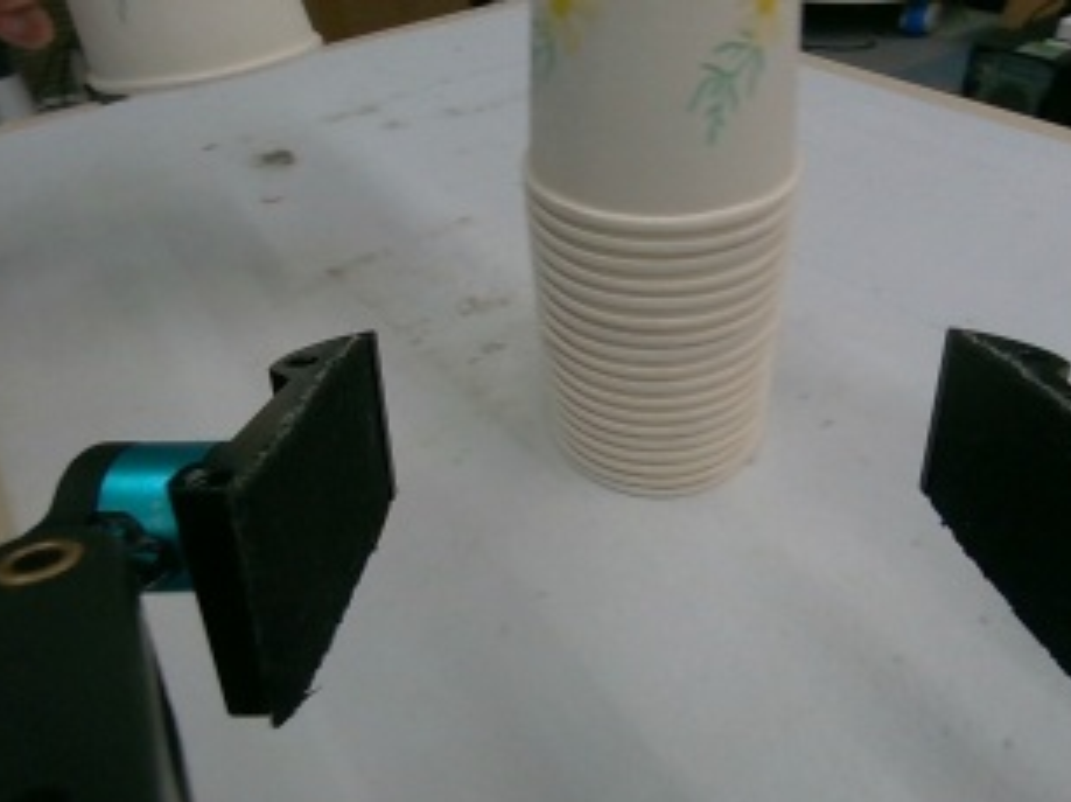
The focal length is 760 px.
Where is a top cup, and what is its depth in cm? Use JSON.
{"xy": [663, 75], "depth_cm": 15.5}
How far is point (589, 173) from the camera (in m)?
0.172
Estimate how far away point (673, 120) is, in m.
0.161
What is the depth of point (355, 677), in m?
0.193
